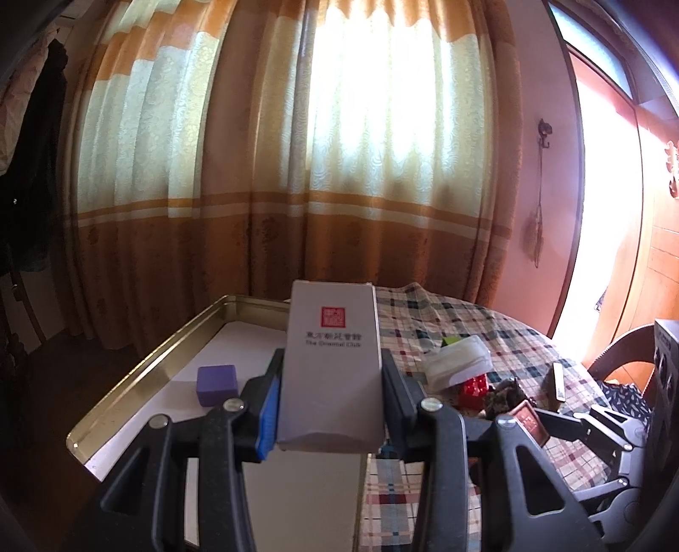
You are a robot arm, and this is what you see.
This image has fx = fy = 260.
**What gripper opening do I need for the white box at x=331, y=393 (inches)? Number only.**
1.5

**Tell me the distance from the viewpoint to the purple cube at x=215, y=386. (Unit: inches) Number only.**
8.1

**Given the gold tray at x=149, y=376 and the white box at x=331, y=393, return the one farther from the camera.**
gold tray

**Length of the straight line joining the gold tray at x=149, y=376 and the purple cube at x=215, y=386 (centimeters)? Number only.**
6.7

